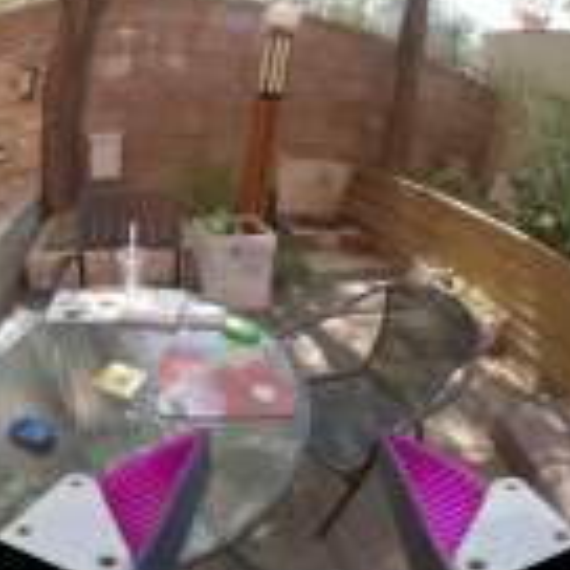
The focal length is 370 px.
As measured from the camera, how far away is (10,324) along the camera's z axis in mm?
628

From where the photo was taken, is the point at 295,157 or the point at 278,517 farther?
the point at 295,157

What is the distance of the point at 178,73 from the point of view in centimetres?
302.0

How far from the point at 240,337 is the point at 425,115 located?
4.549 m

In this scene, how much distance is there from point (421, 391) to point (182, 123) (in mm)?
3248

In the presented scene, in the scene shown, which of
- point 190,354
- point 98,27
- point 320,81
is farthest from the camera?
point 320,81

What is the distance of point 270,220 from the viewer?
11.834 ft

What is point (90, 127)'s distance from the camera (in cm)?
291.5

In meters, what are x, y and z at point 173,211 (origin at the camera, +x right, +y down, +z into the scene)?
(-0.477, -0.318, 1.510)

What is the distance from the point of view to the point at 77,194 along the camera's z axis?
310.0cm

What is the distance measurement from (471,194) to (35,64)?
4738mm

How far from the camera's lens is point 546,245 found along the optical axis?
246.7 centimetres

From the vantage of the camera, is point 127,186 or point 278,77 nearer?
point 278,77

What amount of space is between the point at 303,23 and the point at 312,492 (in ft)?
13.310

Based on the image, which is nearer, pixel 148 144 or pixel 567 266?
pixel 567 266

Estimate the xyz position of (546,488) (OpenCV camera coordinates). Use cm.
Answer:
(105.9, 81.1, 100.9)

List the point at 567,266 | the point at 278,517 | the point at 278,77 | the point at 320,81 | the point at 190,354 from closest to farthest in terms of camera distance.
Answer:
the point at 190,354, the point at 278,517, the point at 567,266, the point at 278,77, the point at 320,81

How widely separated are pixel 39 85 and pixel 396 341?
3.475 meters

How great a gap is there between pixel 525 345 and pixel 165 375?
91.15 inches

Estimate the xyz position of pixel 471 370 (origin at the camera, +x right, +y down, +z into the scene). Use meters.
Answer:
(0.503, 0.228, 0.881)

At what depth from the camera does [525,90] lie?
3803 mm

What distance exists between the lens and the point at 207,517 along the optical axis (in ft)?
1.206

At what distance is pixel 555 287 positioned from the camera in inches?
70.77
